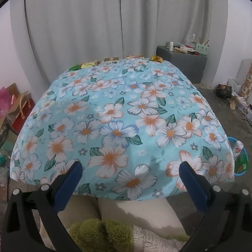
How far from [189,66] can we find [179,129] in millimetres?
1174

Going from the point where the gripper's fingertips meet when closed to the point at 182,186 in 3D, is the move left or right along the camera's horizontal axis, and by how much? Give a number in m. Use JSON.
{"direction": "right", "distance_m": 0.083}

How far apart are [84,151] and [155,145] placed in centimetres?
11.8

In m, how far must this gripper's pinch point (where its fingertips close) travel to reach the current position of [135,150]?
0.058

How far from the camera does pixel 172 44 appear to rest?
90.1 centimetres

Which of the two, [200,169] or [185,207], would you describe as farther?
[185,207]

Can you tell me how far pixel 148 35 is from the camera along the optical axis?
2.888 ft

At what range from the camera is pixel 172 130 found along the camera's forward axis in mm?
207

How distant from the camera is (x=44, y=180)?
155 millimetres

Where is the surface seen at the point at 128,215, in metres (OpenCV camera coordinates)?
(0.004, 0.164, 0.173)

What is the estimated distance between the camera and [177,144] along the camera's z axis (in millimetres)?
187

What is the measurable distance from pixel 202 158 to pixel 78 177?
18.6 centimetres

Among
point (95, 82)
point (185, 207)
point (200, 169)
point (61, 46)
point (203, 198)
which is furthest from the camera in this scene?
point (61, 46)

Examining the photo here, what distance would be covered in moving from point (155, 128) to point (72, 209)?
0.744 ft

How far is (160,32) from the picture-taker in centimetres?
93.3

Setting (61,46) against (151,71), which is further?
(61,46)

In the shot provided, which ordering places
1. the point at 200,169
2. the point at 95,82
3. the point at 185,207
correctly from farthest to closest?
the point at 185,207 > the point at 95,82 > the point at 200,169

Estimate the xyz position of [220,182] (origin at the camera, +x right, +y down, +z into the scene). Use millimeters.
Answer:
(173, 102, 149)

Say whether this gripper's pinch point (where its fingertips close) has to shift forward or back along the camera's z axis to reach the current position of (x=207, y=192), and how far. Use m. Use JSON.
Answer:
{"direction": "back", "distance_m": 0.075}

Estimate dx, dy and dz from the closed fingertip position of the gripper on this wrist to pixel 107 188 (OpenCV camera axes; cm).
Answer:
(-2.9, 4.8, 2.2)

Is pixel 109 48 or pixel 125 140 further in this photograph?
pixel 109 48

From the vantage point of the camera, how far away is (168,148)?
0.183 metres

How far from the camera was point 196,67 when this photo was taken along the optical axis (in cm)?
103.5

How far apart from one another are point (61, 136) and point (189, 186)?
228mm

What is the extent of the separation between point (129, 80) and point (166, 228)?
38.1 centimetres

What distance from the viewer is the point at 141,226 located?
152 millimetres

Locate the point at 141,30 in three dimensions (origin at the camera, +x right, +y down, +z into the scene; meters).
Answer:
(0.127, -0.867, 0.814)
